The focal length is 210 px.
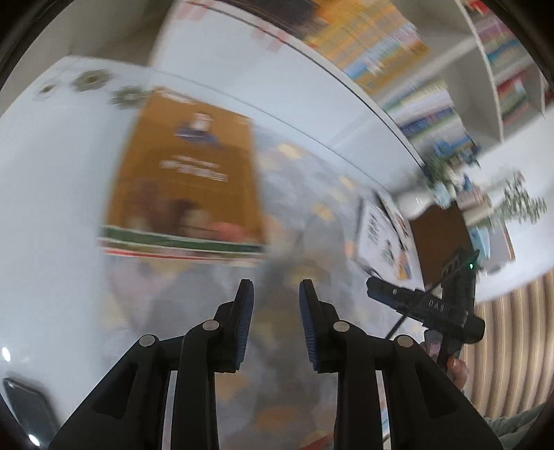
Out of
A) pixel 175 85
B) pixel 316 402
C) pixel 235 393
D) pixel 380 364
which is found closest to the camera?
pixel 380 364

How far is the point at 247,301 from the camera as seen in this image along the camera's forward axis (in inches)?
3.99

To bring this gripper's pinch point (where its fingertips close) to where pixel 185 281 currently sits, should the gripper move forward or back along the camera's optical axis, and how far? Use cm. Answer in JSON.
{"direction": "forward", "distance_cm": 6.9}

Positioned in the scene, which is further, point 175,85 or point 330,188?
point 330,188

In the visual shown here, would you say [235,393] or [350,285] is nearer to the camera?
[235,393]

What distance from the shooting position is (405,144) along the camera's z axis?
20.38 inches

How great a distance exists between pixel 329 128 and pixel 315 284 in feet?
1.295

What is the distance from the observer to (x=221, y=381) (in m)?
0.175

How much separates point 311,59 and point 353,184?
13.48 inches

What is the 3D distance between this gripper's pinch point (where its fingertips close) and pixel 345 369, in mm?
80

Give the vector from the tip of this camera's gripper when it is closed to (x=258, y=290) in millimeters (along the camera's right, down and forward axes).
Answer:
(-19, 37, 116)

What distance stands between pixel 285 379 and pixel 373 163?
0.632 metres

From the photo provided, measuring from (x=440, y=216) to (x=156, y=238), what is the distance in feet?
2.960

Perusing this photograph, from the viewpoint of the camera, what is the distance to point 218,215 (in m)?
0.209

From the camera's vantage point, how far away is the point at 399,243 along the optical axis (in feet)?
1.779

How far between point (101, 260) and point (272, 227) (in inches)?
8.74

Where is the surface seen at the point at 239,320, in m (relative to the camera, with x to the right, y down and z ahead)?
(-0.015, 0.038, 0.084)

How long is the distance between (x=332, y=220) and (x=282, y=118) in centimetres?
27.2

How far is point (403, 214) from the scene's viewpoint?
0.682m

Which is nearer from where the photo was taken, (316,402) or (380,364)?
(380,364)

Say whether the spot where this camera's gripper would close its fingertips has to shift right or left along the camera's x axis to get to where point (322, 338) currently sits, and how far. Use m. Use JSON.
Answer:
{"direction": "right", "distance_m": 0.019}

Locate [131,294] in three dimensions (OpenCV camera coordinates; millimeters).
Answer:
(-135, 60, 161)

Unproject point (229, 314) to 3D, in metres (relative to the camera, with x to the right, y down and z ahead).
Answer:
(-0.020, 0.037, 0.089)

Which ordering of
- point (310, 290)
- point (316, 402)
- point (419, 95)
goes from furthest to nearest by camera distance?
point (419, 95) > point (316, 402) > point (310, 290)

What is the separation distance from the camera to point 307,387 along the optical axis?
0.226 meters

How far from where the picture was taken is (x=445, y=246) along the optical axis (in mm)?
613

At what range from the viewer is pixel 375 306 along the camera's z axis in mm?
381
